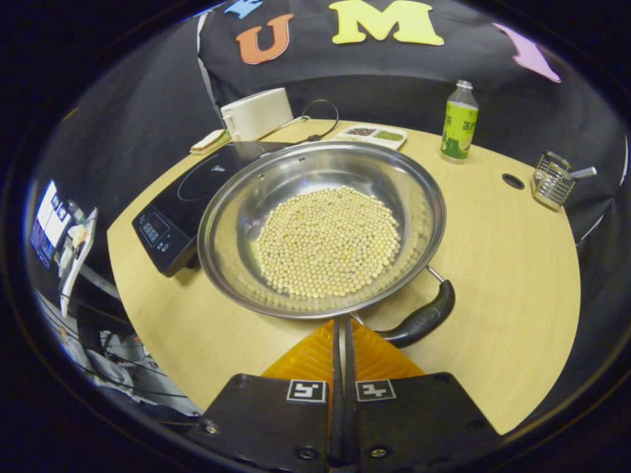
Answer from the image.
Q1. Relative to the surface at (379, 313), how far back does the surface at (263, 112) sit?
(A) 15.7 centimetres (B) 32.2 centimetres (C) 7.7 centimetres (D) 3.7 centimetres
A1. B

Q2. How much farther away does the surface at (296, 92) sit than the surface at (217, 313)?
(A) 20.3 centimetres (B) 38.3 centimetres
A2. B

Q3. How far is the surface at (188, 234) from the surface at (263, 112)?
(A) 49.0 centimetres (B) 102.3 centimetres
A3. A

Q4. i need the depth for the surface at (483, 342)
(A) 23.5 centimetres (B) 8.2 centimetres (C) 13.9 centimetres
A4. C

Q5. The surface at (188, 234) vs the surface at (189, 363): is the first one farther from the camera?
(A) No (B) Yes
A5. B

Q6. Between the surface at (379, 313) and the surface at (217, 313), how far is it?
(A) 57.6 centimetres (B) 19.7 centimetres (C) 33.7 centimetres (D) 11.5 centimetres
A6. B

